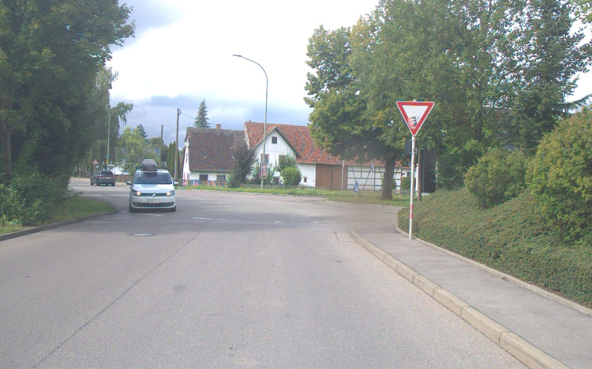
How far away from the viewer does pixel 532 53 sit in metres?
11.7

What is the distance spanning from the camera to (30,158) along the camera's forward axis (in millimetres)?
15376

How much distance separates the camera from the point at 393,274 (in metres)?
8.62

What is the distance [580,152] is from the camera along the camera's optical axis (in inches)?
245

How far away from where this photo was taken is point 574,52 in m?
11.5

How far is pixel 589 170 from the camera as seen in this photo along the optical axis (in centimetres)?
620

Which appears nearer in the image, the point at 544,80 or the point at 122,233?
the point at 544,80

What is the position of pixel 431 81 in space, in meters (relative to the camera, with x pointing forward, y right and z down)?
(12.53, 3.12, -2.27)

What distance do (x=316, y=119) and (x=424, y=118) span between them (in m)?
18.2

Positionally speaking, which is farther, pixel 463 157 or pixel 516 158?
pixel 463 157

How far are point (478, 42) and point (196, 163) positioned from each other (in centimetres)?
5537

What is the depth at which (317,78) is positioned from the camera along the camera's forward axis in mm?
30589

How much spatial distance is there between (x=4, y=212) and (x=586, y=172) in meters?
13.4

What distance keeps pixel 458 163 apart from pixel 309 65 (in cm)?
1875

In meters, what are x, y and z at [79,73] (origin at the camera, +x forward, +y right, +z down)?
(15.26, -6.04, -2.96)

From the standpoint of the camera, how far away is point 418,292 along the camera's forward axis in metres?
7.39

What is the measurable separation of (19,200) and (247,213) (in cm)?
851

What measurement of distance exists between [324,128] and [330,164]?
3962cm

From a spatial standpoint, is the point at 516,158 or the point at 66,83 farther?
the point at 66,83

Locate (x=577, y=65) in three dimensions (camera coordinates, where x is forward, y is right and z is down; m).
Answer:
(11.97, 6.22, -2.52)

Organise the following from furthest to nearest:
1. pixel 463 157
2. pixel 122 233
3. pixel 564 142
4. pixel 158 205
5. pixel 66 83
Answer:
pixel 158 205 > pixel 66 83 > pixel 122 233 > pixel 463 157 > pixel 564 142

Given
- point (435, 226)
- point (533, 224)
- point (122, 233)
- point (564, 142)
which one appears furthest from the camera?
point (122, 233)

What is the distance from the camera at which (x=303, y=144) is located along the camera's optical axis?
70.2 metres
